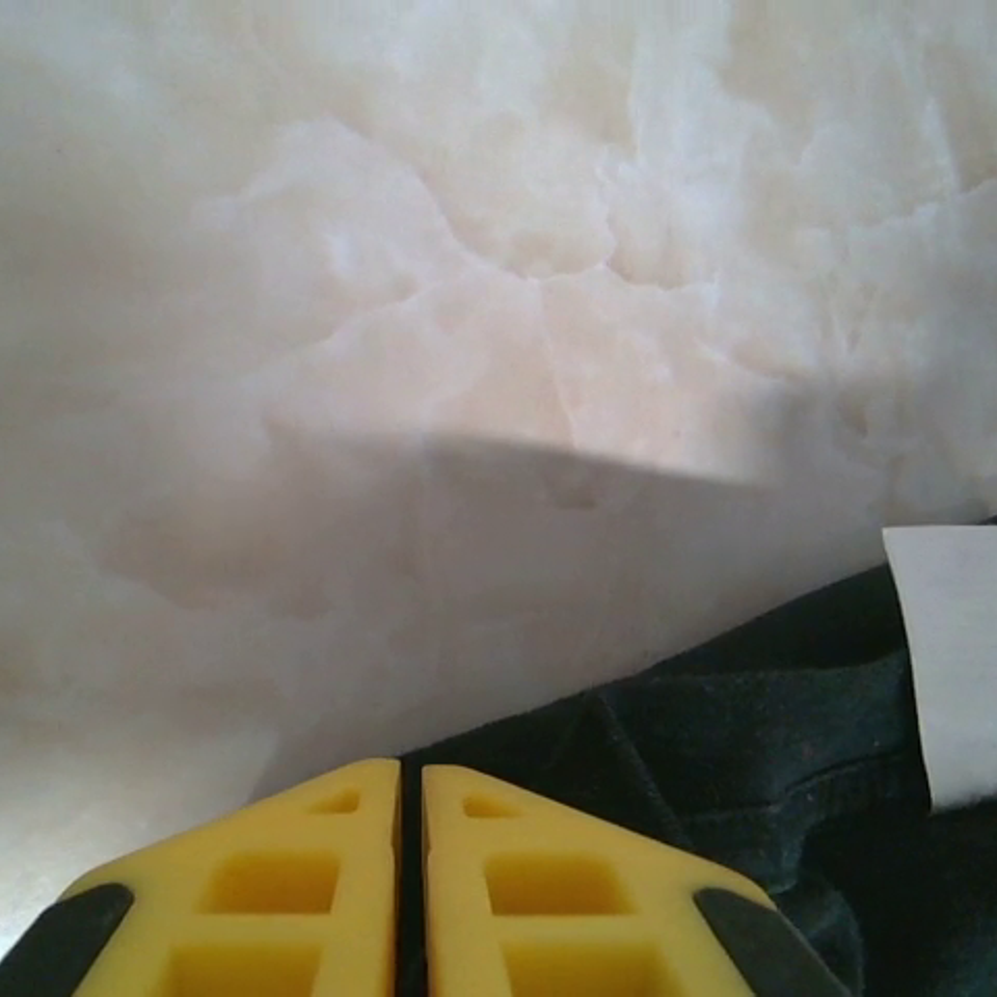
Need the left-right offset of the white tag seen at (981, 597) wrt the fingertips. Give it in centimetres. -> 9.9 centimetres right
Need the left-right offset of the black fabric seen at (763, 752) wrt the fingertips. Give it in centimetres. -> 4.9 centimetres right
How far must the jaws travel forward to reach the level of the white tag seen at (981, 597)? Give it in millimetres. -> roughly 50 millimetres
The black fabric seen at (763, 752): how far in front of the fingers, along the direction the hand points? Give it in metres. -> roughly 0.018 metres
